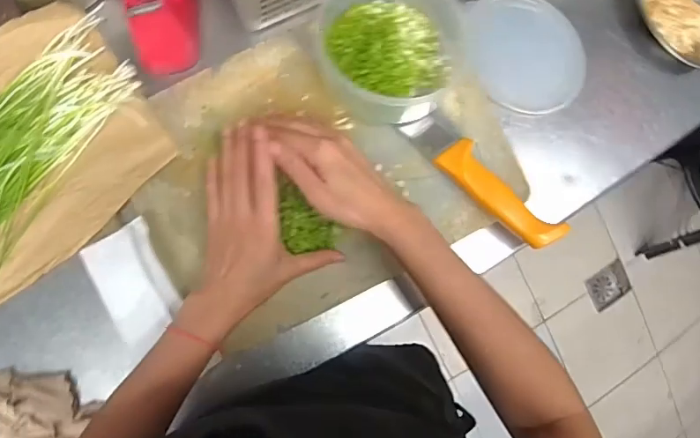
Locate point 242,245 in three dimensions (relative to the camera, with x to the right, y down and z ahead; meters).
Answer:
(-0.089, 0.022, 0.445)

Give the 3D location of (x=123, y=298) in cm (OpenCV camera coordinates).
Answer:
(-20.6, 7.3, 46.3)

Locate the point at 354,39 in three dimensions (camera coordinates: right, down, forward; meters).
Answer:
(0.005, -0.173, 0.503)

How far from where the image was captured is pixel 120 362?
19.26 inches

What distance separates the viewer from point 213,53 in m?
0.57

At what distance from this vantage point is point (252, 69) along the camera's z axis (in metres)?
0.51

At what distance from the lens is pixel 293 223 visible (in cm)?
47.0

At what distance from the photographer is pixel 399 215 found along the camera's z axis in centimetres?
42.3

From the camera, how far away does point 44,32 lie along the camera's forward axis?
489 millimetres

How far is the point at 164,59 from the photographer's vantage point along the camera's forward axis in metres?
0.50

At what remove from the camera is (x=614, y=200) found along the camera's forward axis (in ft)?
4.78

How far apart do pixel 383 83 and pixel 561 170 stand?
0.21m

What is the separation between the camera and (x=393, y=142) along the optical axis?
1.670 feet
